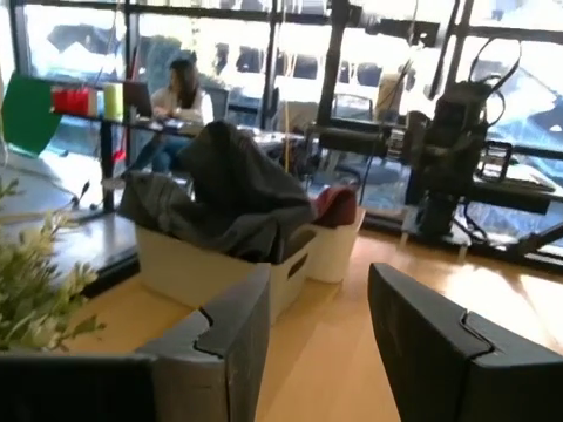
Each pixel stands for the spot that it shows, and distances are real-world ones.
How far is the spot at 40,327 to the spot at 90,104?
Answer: ~2.75 metres
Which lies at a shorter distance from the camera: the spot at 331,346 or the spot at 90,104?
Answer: the spot at 331,346
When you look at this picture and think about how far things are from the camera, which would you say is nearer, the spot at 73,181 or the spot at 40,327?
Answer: the spot at 40,327
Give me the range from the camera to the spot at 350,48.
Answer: ~1.24 metres
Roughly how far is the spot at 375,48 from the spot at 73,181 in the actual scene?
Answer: ~3.36 metres
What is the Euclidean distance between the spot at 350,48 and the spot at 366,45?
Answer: ~0.09 metres
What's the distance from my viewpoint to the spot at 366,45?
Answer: ~1.30 metres
